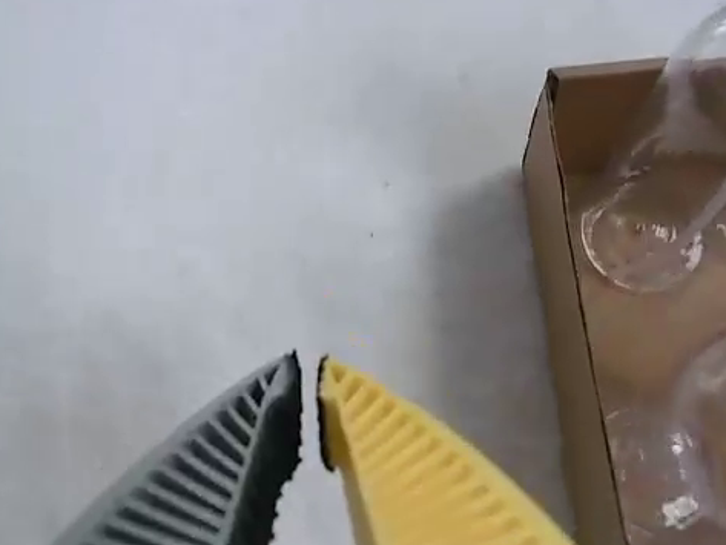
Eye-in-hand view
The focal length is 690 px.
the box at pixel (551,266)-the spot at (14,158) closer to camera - the box at pixel (551,266)
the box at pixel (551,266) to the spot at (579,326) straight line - 29 mm
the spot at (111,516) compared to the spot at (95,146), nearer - the spot at (111,516)
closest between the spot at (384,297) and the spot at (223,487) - the spot at (223,487)
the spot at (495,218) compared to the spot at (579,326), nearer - the spot at (579,326)
